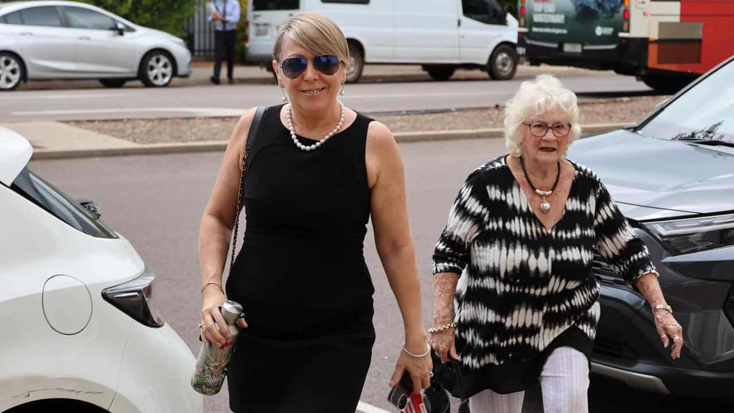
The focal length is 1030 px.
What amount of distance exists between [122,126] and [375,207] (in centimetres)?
1086

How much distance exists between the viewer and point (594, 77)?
23.8 meters

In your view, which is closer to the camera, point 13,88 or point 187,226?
point 187,226

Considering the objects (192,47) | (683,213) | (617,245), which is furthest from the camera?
(192,47)

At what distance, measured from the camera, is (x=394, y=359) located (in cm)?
531

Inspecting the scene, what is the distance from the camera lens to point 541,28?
18750mm

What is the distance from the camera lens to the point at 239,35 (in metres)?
25.6

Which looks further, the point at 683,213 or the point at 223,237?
the point at 683,213

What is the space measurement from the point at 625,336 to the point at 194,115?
1132 centimetres

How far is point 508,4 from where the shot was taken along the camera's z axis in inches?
1238

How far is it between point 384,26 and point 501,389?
18.1 metres

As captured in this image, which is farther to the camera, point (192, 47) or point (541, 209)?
point (192, 47)

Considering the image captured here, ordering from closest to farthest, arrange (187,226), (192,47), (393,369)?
(393,369), (187,226), (192,47)

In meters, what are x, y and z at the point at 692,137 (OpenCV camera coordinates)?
(1.63, -0.34, 5.14)

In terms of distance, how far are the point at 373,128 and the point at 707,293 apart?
1.82 metres

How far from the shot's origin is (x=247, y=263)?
2.73m

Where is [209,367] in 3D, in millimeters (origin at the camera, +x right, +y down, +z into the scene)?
(-412, 422, 2695)

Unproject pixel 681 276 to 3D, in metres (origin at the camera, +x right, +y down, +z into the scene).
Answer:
(1.22, 0.27, 3.99)

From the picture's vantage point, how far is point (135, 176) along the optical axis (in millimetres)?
10266

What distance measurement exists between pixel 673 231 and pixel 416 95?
46.7ft

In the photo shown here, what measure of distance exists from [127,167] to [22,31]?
786 cm

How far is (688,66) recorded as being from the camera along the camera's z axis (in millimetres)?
17250

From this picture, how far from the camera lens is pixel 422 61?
845 inches
